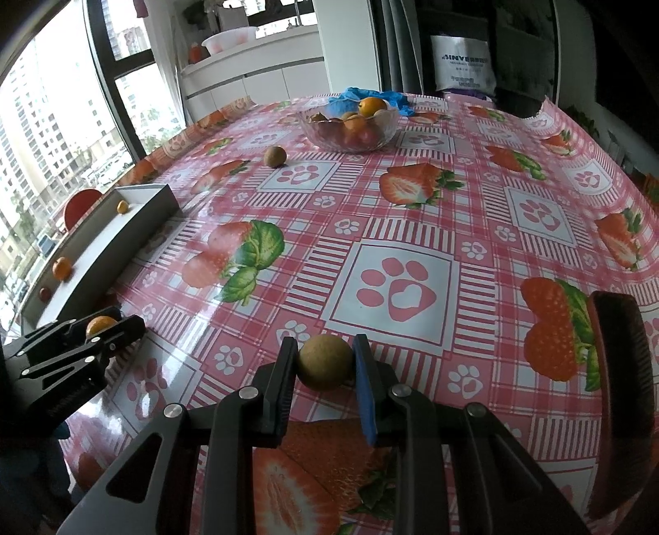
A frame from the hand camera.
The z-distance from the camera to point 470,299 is 0.13 m.
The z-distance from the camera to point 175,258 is 0.21 m.
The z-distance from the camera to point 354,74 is 0.94 m.
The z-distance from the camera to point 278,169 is 0.28 m.
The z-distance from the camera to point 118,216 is 0.31 m.
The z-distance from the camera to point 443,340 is 0.12 m.
